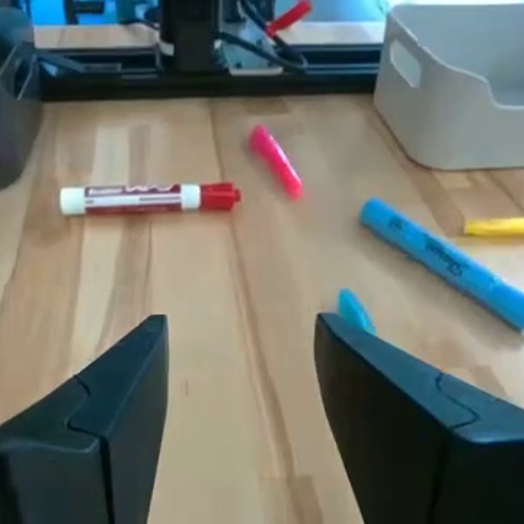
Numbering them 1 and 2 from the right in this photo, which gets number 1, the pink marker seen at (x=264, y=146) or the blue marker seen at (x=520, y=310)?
The blue marker.
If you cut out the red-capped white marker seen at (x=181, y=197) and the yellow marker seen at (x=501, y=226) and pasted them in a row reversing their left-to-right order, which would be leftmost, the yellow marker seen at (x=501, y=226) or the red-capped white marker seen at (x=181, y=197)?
The yellow marker.
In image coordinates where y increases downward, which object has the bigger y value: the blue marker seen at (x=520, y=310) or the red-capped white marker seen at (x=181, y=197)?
The blue marker.
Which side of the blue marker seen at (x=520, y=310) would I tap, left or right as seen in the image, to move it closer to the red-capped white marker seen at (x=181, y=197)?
Right.
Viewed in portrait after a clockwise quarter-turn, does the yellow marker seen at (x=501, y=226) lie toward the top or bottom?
Bottom.
